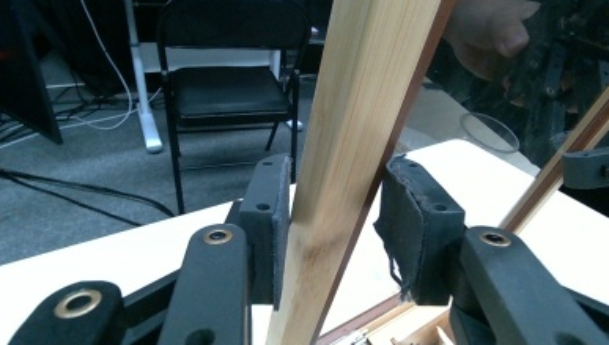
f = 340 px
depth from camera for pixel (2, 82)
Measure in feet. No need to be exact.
5
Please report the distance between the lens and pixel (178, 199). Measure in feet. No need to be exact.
4
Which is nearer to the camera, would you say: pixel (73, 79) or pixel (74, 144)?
pixel (74, 144)
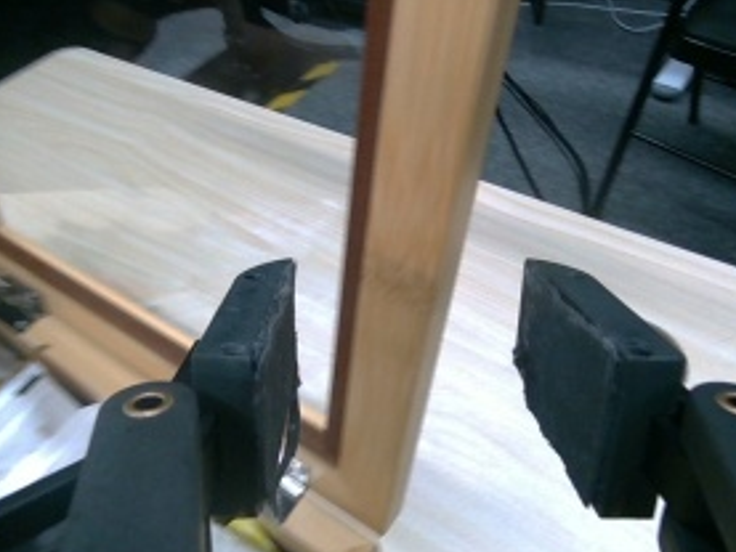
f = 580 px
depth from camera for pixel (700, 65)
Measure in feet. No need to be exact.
3
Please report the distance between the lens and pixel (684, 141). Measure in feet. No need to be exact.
4
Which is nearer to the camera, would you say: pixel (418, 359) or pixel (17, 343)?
pixel (418, 359)
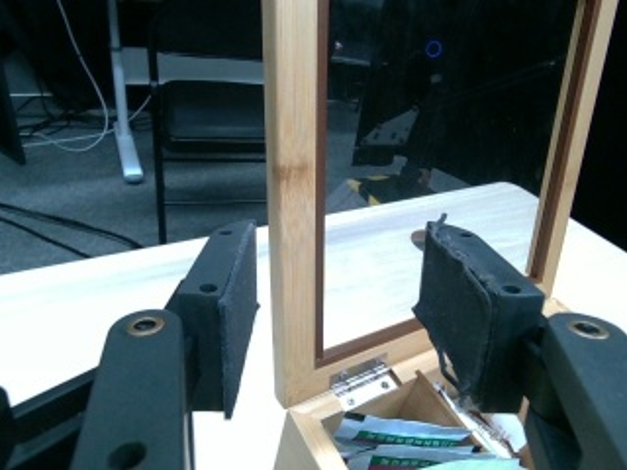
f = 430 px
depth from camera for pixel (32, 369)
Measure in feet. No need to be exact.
1
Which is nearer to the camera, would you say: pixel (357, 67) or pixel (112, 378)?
pixel (112, 378)
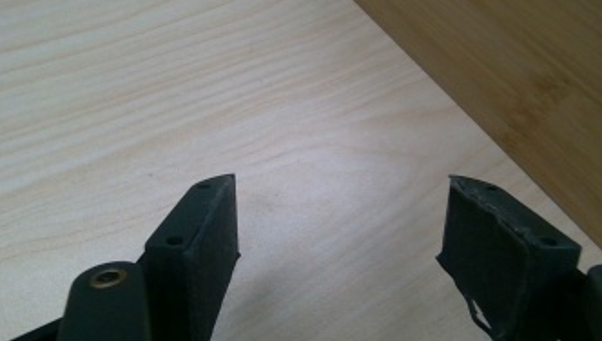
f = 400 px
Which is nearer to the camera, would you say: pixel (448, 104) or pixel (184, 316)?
pixel (184, 316)
